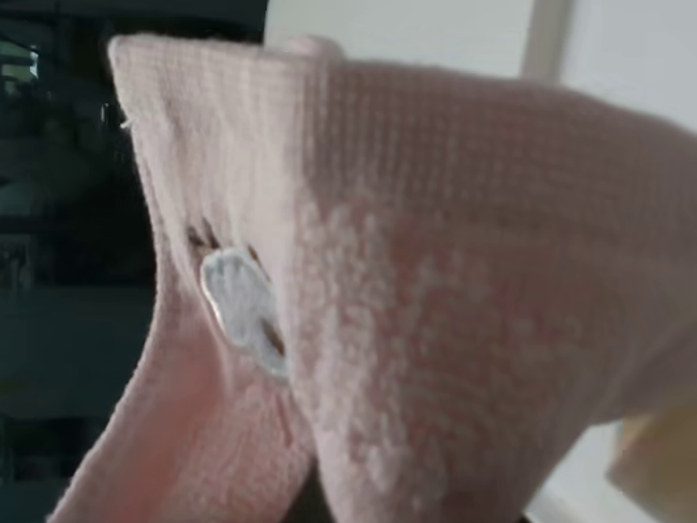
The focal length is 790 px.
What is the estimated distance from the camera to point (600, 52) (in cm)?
28.3

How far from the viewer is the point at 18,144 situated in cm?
193.6

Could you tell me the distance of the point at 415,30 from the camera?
0.397 meters

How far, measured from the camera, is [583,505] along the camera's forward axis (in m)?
0.295

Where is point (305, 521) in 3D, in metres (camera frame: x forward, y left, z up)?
(0.092, 0.005, -0.030)

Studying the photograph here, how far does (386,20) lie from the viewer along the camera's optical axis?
423 mm

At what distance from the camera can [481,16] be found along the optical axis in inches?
13.70

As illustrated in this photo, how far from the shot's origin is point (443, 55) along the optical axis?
0.376 metres

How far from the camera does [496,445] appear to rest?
0.080 m

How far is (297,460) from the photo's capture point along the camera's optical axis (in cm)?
12.9
